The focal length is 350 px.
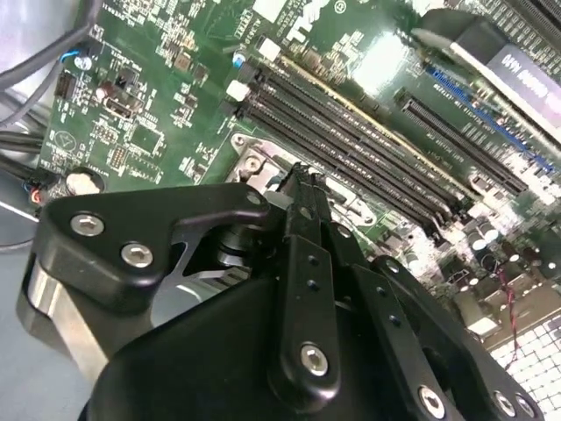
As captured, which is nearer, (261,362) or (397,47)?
(261,362)

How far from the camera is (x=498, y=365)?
8.9 centimetres

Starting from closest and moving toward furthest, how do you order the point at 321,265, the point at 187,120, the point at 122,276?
the point at 122,276
the point at 321,265
the point at 187,120

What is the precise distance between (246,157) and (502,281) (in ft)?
0.57

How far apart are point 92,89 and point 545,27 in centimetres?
22.1

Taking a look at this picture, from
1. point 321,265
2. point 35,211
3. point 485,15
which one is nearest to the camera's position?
point 321,265

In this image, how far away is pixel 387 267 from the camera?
11.4 cm

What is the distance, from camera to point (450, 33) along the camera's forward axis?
0.11m

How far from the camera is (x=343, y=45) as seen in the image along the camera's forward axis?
0.16 metres

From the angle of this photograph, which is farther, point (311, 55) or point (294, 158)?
point (294, 158)

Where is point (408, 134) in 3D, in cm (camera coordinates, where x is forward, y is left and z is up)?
(18.7, -7.0, 4.0)

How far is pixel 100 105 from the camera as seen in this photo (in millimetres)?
188

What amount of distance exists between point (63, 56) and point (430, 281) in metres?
0.26

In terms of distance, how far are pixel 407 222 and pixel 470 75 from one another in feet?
0.40

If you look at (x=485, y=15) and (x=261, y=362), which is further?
(x=485, y=15)

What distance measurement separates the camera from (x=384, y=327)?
3.09 inches

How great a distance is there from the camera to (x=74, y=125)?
19.5cm

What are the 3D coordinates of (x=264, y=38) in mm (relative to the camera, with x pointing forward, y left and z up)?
(149, 6, 73)

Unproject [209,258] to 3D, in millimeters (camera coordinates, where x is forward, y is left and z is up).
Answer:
(106, 21, -15)

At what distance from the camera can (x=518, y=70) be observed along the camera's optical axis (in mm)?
103

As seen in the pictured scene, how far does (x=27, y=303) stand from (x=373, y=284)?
83 millimetres

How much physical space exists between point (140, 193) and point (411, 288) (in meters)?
0.08

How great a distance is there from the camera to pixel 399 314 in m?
0.09
